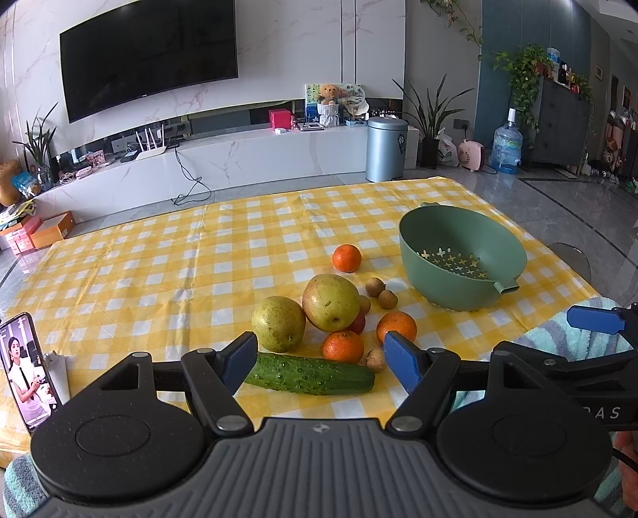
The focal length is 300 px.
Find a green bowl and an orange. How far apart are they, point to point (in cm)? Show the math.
Green bowl: pixel (461, 259), depth ≈ 47.6 cm
Orange: pixel (342, 346), depth ≈ 30.9 cm
Difference across the image ≈ 24.3 cm
Depth difference = 47.6 − 30.9 = 16.7 cm
Straight-line distance = √(difference across the image² + depth difference²) = √(24.3² + 16.7²) = 29.5 cm
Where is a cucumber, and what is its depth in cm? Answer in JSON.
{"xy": [315, 376], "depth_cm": 27.7}
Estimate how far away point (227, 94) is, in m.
1.66
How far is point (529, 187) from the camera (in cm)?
192.8
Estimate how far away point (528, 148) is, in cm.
213.4
